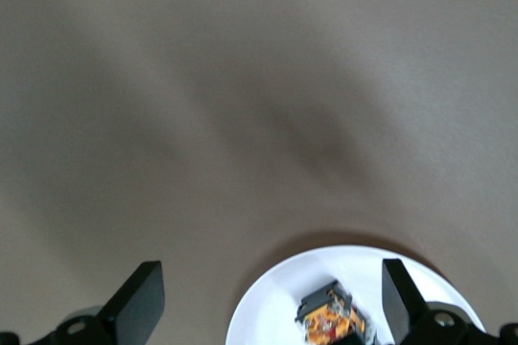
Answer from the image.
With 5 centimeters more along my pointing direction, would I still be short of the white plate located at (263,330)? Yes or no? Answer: yes
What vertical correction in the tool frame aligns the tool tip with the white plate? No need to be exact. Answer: 10 centimeters down
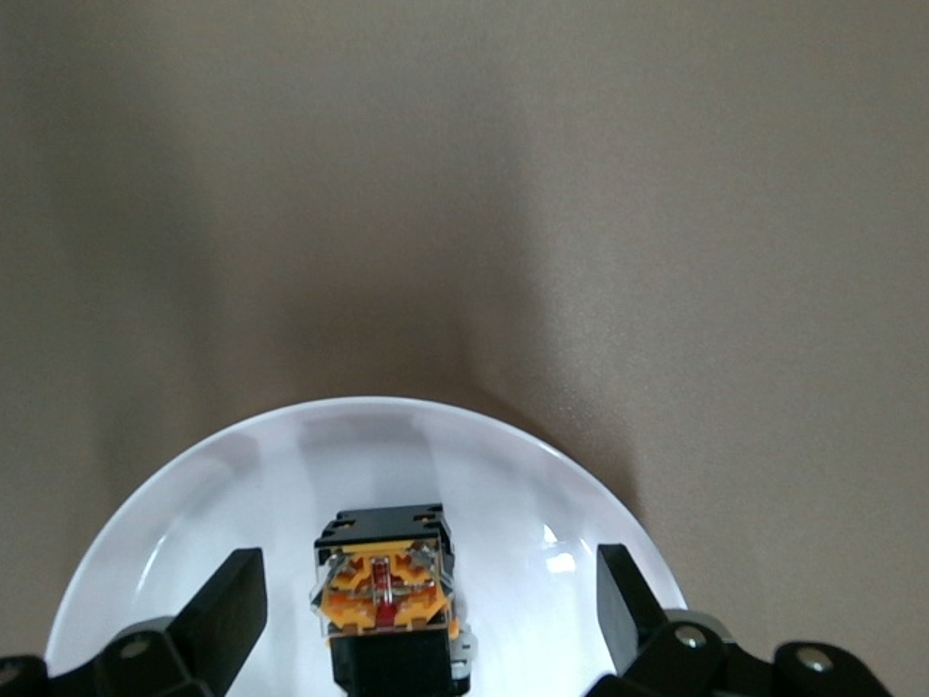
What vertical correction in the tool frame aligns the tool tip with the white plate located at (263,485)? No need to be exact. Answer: 2 centimeters up
